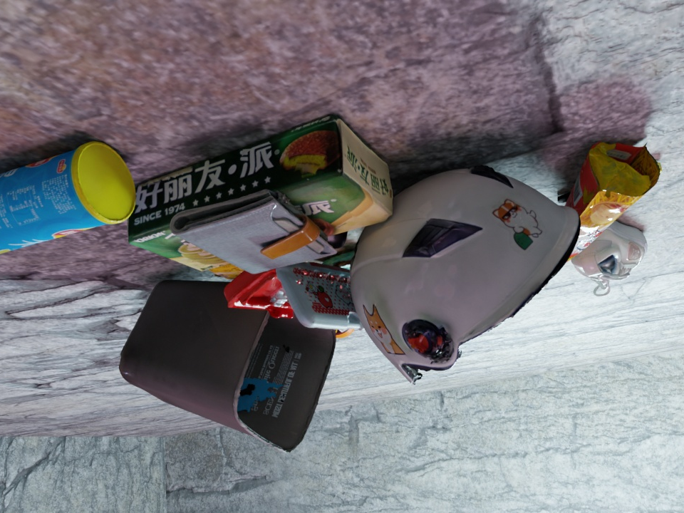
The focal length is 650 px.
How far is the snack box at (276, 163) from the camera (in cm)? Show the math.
Edge pixels: (136, 246), (382, 159)
Actual size parallel to the image plane ≈ 25.5 cm
Apparent size = √((382 − 136)² + (246 − 159)²) = 261 px
Depth = focal length × actual size / apparent size = 650 × 25.5 / 261 = 63.5 cm
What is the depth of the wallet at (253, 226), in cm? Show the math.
Edge pixels: (170, 223), (336, 252)
Actual size parallel to the image plane ≈ 15.4 cm
Apparent size = √((336 − 170)² + (252 − 223)²) = 169 px
Depth = focal length × actual size / apparent size = 650 × 15.4 / 169 = 59.2 cm
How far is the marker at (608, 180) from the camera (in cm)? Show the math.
Edge pixels: (576, 179), (658, 179)
Actual size parallel to the image plane ≈ 9.7 cm
Apparent size = 658 − 576 = 82 px
Depth = focal length × actual size / apparent size = 650 × 9.7 / 82 = 76.9 cm
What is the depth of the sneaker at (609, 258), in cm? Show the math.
Edge pixels: (586, 277), (641, 231)
Actual size parallel to the image plane ≈ 10.4 cm
Apparent size = √((641 − 586)² + (277 − 231)²) = 72 px
Depth = focal length × actual size / apparent size = 650 × 10.4 / 72 = 93.9 cm
